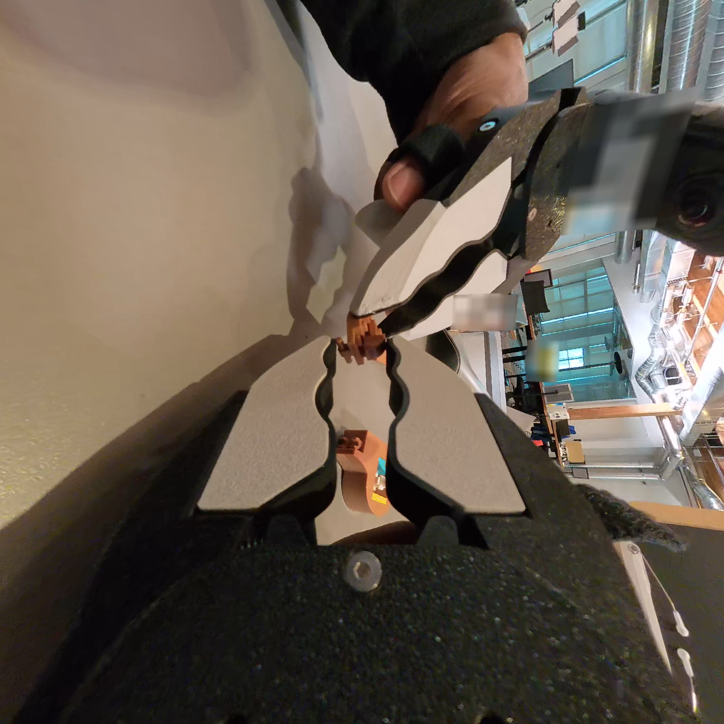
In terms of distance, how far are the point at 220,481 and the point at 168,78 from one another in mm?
153

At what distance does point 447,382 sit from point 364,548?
5.9cm

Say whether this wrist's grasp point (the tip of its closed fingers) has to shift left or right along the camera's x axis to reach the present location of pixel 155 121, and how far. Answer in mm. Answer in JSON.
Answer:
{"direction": "left", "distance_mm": 76}

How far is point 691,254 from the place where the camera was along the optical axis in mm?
4508

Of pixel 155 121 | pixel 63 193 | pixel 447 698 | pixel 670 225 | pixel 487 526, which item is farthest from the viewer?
pixel 670 225

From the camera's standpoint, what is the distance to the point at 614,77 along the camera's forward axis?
4.890 meters

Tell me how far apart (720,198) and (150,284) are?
21.3 centimetres

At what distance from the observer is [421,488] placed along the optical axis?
0.067m

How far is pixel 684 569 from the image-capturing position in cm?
41.4

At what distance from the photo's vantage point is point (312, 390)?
9.5 centimetres

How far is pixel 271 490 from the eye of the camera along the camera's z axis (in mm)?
66

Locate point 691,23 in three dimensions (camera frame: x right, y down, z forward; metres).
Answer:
(3.573, -3.671, 3.295)

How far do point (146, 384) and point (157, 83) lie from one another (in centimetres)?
11.5

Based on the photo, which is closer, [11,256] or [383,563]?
[383,563]

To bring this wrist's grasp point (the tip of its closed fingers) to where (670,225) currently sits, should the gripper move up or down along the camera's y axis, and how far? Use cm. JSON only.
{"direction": "up", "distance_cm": 5.3}

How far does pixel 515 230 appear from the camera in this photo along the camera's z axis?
6.45 inches

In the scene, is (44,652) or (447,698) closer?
(447,698)

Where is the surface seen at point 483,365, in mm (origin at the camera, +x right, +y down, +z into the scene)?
(223, 6, 558)

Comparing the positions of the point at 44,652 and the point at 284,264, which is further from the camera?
the point at 284,264

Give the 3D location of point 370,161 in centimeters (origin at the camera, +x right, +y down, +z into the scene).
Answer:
(0.8, -17.8, 27.1)

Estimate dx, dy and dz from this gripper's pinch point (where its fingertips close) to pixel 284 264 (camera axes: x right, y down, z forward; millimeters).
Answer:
(-40, -41, 13)

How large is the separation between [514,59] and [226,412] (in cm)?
23.1

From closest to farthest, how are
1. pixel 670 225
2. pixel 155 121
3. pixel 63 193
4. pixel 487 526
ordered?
pixel 487 526 < pixel 63 193 < pixel 155 121 < pixel 670 225

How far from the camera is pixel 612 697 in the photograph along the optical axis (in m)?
0.038

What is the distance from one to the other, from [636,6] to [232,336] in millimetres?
7194

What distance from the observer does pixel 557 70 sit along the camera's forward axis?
13.912 feet

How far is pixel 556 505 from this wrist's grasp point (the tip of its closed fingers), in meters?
0.098
